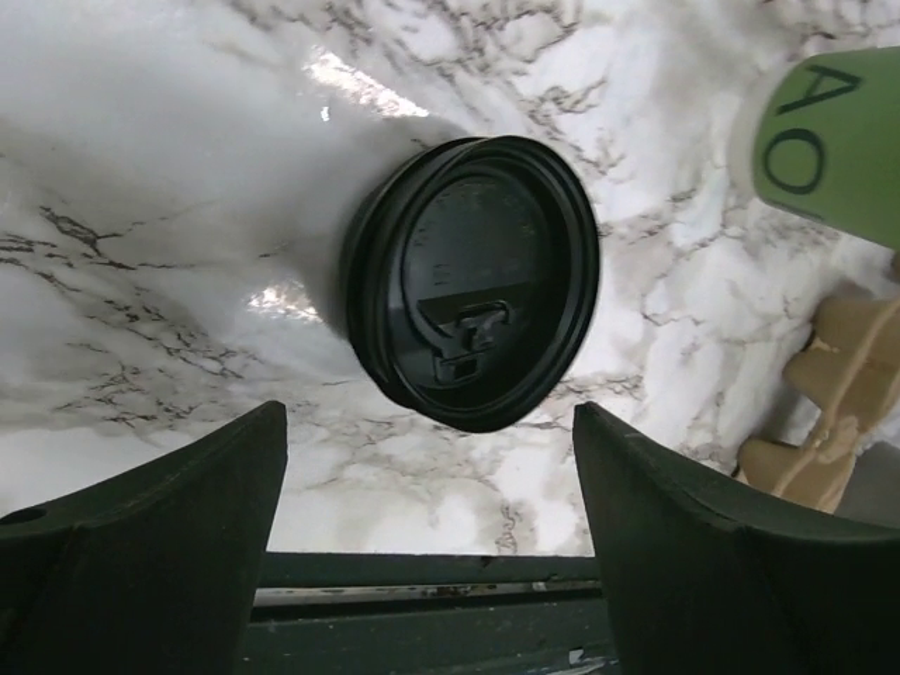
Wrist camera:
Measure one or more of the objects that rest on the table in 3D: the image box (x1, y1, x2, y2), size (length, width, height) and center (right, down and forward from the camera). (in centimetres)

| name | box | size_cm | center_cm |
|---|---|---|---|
| black plastic cup lid | [343, 136, 600, 433] | [9.0, 9.0, 3.7] | [0.7, -2.1, 18.8] |

